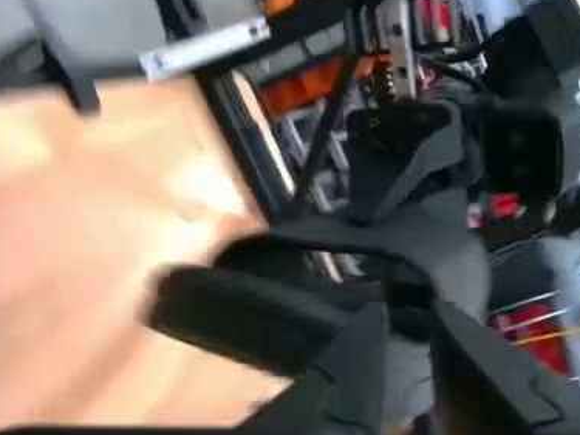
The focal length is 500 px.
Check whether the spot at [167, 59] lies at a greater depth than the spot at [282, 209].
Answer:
Nope.
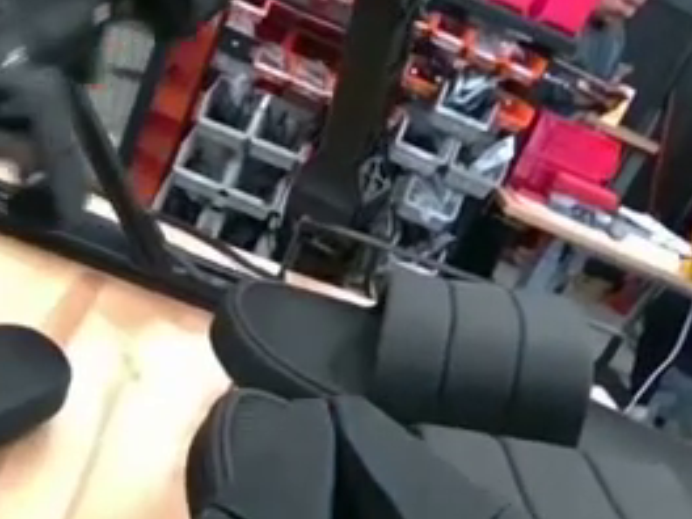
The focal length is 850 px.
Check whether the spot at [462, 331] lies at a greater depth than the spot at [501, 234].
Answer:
Nope.
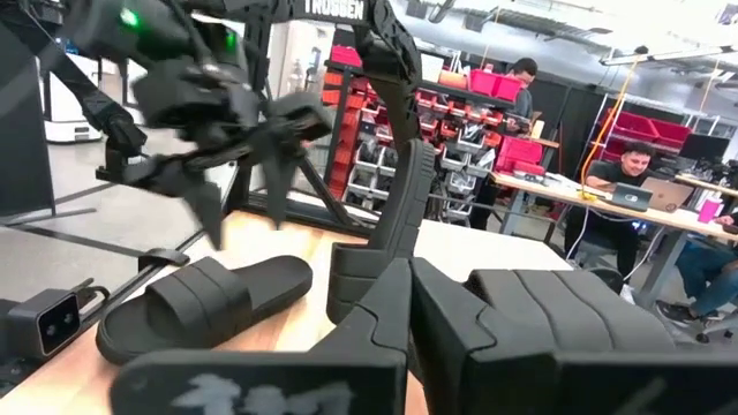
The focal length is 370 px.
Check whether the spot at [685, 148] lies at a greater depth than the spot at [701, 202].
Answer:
Yep.
